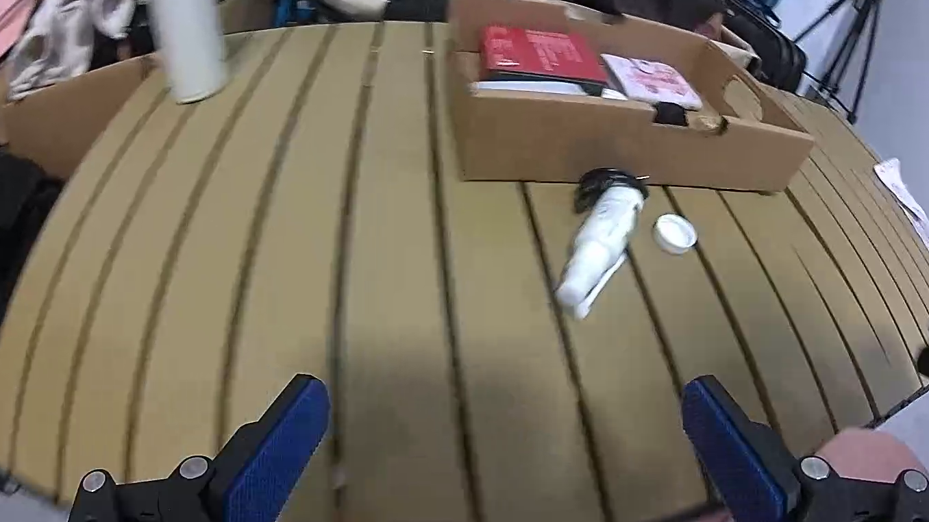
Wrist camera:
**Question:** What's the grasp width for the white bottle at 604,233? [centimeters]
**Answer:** approx. 2.8 centimeters

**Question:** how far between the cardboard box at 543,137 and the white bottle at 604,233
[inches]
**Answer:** approx. 2.9 inches

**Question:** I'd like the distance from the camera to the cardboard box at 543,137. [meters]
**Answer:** approx. 0.259 meters

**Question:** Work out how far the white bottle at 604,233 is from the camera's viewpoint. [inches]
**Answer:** approx. 9.2 inches

